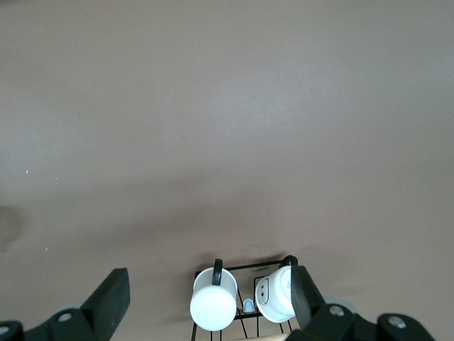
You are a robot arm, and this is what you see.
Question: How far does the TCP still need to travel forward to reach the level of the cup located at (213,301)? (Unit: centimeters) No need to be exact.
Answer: about 32 cm

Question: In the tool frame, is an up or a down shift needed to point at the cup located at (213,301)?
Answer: down

